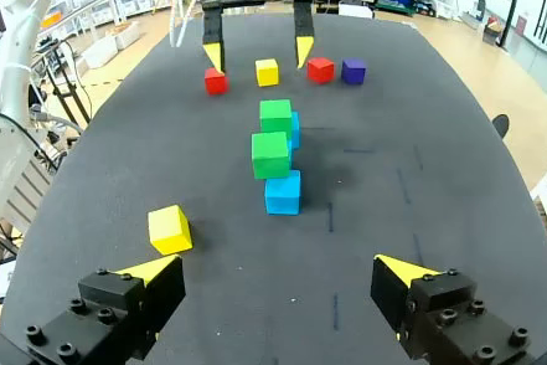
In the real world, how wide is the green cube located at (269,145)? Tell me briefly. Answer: Measured across, the green cube located at (269,145) comes to 3.0 cm.
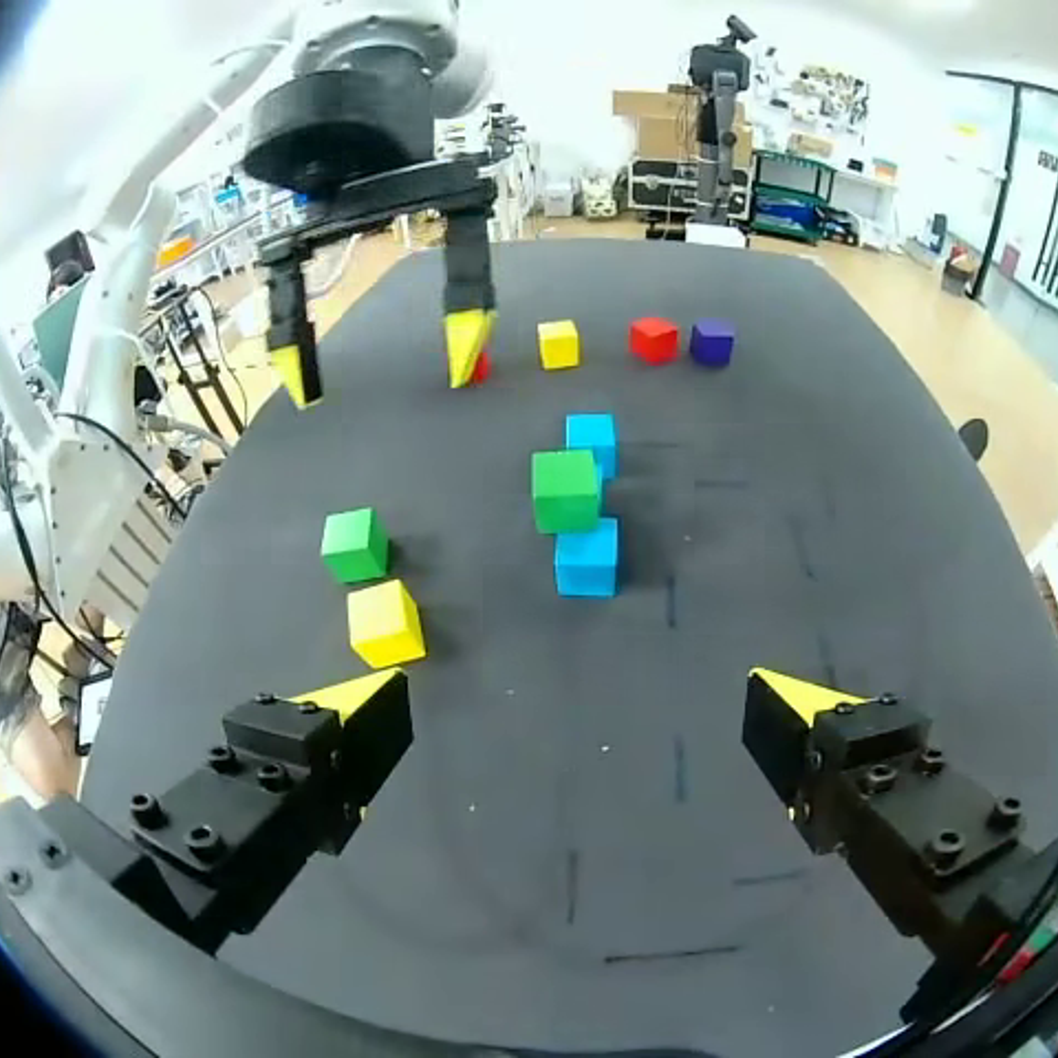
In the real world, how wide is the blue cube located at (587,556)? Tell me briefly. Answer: Measured across, the blue cube located at (587,556) comes to 3.0 cm.
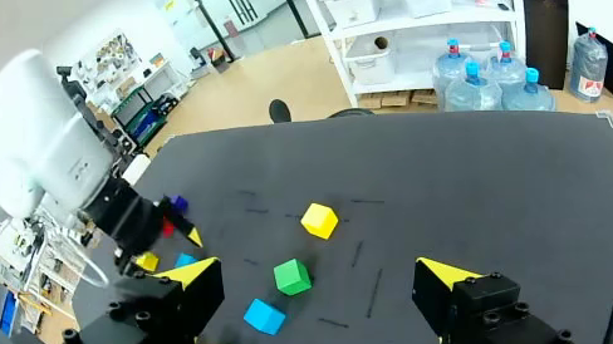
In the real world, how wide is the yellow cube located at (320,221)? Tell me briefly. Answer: Measured across, the yellow cube located at (320,221) comes to 4.1 cm.
